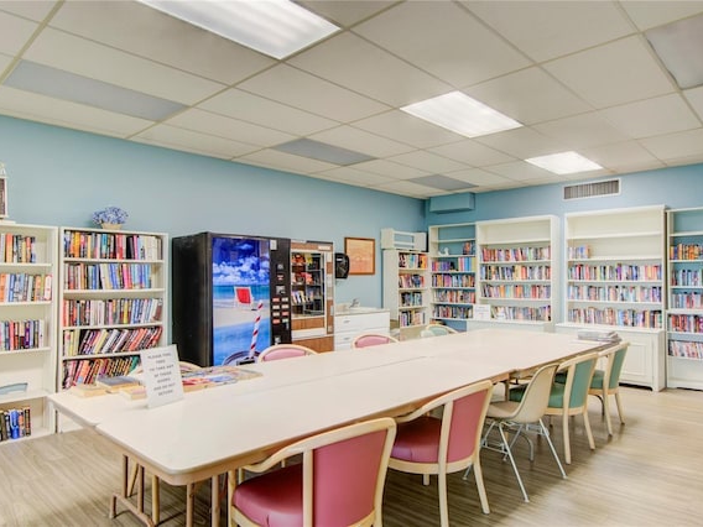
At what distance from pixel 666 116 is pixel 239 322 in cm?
448

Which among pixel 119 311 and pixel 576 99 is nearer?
pixel 576 99

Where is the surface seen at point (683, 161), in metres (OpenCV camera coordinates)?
(4.11, -1.26, 5.89)

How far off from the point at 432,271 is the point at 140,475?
6475 mm

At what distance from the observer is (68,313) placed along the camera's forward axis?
14.0 ft

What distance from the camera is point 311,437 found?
72.6 inches

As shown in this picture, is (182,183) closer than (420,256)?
Yes

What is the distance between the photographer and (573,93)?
144 inches

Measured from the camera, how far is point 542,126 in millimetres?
4465

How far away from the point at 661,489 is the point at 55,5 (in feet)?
15.0

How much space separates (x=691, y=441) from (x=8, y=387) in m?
5.88

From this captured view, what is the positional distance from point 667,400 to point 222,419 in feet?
17.7

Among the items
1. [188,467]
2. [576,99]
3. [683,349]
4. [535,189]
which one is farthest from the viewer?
[535,189]

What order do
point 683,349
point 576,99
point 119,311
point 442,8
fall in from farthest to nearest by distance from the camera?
point 683,349
point 119,311
point 576,99
point 442,8

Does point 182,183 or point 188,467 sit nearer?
point 188,467

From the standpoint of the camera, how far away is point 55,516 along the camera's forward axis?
275 cm

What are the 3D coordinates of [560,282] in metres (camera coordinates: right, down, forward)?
(3.10, 0.28, 7.07)

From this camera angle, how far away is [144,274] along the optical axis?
186 inches

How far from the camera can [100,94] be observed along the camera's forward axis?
3.64 metres

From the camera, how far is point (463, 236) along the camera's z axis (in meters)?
8.39

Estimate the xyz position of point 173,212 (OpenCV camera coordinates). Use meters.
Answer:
(-1.95, -0.56, 5.22)

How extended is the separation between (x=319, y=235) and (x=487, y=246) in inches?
115

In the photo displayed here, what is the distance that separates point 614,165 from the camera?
6043mm
